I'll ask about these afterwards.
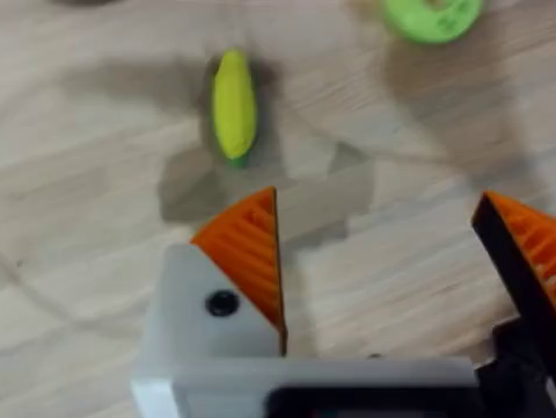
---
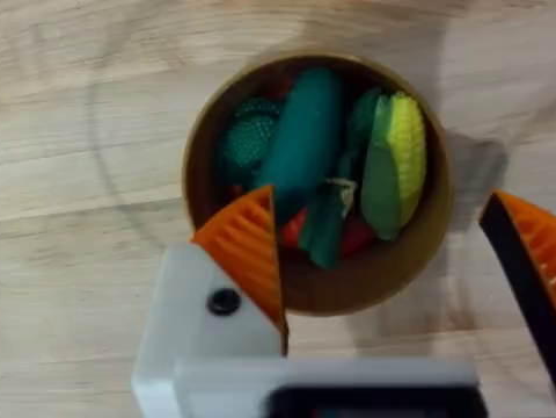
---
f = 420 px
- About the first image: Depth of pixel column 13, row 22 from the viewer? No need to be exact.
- 0.32 m
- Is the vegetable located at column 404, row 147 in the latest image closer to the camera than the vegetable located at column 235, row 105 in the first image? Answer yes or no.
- Yes
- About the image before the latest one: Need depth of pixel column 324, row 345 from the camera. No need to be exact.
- 0.39 m
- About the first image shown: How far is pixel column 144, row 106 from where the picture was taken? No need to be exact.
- 0.35 m
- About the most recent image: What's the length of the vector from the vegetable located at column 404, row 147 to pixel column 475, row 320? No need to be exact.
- 0.17 m
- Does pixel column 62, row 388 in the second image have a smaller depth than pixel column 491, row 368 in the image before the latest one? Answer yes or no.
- Yes
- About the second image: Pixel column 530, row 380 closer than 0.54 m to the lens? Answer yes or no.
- Yes
